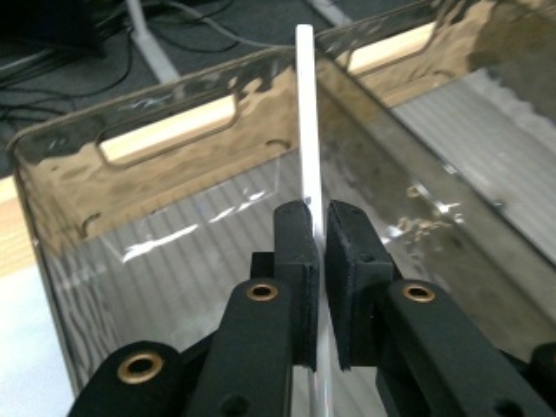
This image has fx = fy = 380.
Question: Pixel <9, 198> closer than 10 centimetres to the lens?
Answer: No

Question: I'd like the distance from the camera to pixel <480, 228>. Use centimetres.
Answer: I'd say 15.7 centimetres.

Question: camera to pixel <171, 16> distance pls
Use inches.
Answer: The camera is 61.3 inches from pixel <171, 16>.

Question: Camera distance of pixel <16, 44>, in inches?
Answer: Roughly 50.9 inches.

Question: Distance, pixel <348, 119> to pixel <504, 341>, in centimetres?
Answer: About 12.8 centimetres, straight-line.

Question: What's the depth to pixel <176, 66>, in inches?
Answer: It's 54.5 inches away.

